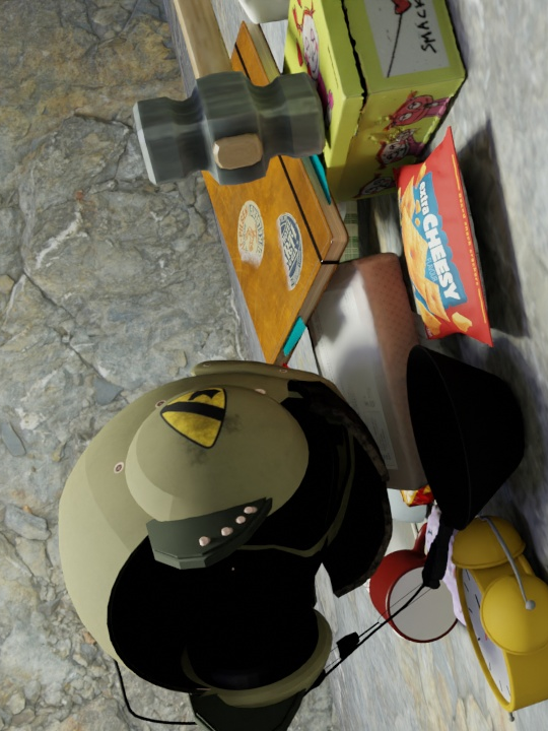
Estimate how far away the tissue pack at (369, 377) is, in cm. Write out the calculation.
Endpoints: (346, 261), (403, 490)
Actual size ≈ 18.4 cm
Size in pixels = √((403 − 346)² + (490 − 261)²) = 236 px
Focal length ≈ 930 px
Depth = focal length × actual size / size in pixels = 930 × 18.4 / 236 = 72.5 cm
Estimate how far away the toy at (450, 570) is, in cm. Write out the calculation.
Endpoints: (433, 506), (463, 624)
Actual size ≈ 10.3 cm
Size in pixels = √((463 − 433)² + (624 − 506)²) = 122 px
Depth = focal length × actual size / size in pixels = 930 × 10.3 / 122 = 78.5 cm
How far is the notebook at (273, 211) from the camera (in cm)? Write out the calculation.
Endpoints: (244, 22), (286, 363)
Actual size ≈ 27.1 cm
Size in pixels = √((286 − 244)² + (363 − 22)²) = 344 px
Depth = focal length × actual size / size in pixels = 930 × 27.1 / 344 = 73.3 cm
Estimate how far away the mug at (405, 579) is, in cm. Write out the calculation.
Endpoints: (393, 551), (428, 643)
Actual size ≈ 9.3 cm
Size in pixels = √((428 − 393)² + (643 − 551)²) = 98 px
Depth = focal length × actual size / size in pixels = 930 × 9.3 / 98 = 88.3 cm
